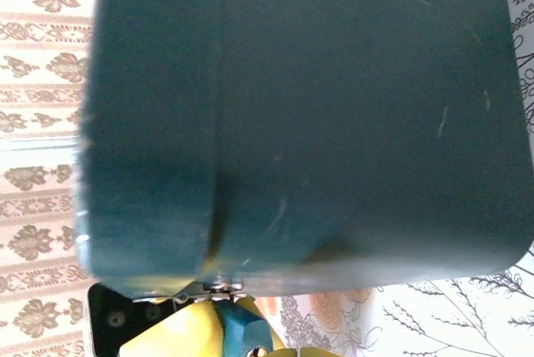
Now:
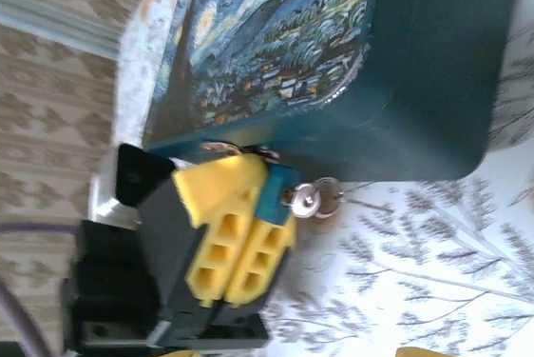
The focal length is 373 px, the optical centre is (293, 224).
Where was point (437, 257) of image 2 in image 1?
[507, 325]
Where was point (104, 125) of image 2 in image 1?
hidden
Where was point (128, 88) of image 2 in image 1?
hidden
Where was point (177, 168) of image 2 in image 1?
hidden
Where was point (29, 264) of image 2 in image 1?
out of view
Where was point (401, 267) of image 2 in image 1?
[463, 341]
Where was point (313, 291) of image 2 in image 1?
out of view
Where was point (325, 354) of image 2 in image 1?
out of view
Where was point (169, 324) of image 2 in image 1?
out of view
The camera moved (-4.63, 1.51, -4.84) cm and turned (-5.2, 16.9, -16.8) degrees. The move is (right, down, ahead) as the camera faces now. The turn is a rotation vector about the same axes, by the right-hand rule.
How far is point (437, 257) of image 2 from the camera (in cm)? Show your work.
Same point in image 1: (507, 325)
Lens distortion: small
With the camera's turn undone = (507, 325) rotated by (5.2, -16.9, 16.8) degrees = (349, 317)
Parallax in x = 349 - 437 = -88 px
Pixels from centre = 349 - 293 = 56 px
Depth = (focal length × move right - pixels from centre × move ahead) / parallax = (373 × (-4.63) - 56 × (-4.84)) / (-88) = (-1726.99 - (-271.04)) / (-88) = -1455.95 / (-88) = 16.5 cm
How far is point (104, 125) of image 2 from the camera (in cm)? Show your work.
Same point in image 1: hidden, so can't triangulate
Depth ≈ 74.2 cm
